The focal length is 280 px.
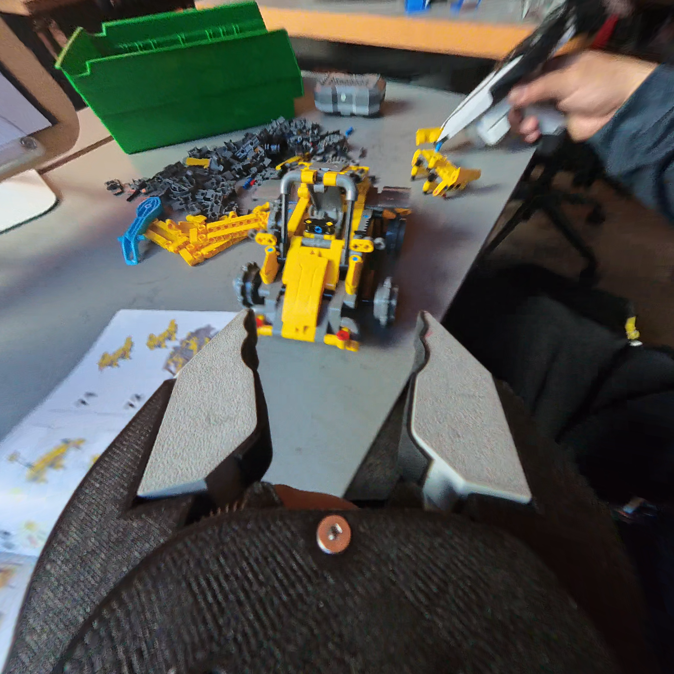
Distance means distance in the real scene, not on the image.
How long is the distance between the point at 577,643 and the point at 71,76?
582mm

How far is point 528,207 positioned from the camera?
42.91 inches

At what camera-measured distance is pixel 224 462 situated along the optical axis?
0.065 meters

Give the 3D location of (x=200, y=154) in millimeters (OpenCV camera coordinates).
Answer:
(-187, -250, 389)

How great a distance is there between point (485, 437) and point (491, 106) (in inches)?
16.08

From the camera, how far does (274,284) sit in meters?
0.212

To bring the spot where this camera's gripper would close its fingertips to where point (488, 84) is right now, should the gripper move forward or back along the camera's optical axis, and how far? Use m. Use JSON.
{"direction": "forward", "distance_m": 0.162}

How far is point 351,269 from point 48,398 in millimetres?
234

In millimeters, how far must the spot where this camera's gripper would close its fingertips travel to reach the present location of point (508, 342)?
244

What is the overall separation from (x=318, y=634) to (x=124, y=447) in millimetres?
58

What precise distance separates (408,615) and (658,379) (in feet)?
1.141

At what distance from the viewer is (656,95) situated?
27.6cm

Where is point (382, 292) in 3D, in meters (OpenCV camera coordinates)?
(0.033, -0.032, 0.205)

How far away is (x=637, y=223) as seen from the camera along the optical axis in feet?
4.100

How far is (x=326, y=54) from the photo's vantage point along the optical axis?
0.562 metres

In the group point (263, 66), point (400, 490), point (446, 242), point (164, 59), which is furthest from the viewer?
point (263, 66)

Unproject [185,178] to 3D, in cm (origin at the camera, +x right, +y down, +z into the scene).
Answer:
(-18.3, -19.1, 34.1)

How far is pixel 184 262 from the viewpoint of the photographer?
28.9cm

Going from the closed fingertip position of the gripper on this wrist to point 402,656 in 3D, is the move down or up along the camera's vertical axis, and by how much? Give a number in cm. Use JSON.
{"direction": "down", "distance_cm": 5.8}

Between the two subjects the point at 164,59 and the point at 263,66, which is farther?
the point at 263,66

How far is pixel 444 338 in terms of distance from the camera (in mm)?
108

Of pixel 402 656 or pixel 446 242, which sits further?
pixel 446 242

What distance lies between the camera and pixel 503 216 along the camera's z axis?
132.8 cm

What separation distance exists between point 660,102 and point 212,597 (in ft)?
1.594

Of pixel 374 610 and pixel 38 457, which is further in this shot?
pixel 38 457

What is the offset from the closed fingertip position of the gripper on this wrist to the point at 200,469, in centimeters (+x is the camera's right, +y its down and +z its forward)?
(-3.0, 4.5, -8.9)

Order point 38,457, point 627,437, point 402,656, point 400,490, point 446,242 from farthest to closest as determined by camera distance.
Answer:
1. point 446,242
2. point 627,437
3. point 38,457
4. point 400,490
5. point 402,656
